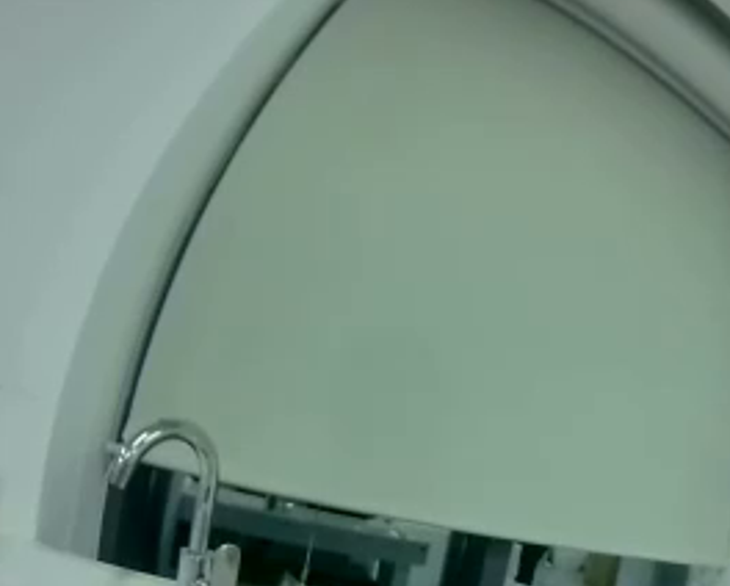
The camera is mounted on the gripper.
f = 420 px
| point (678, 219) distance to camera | 1.061 metres. |
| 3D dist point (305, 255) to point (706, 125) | 1.451 metres. |
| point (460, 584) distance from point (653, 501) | 0.545 metres. |
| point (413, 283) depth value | 0.881 metres. |
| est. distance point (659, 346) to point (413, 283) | 0.656 metres. |
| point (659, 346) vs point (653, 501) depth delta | 0.147 metres. |
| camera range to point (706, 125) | 1.249 metres. |
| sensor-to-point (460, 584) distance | 0.808 metres. |
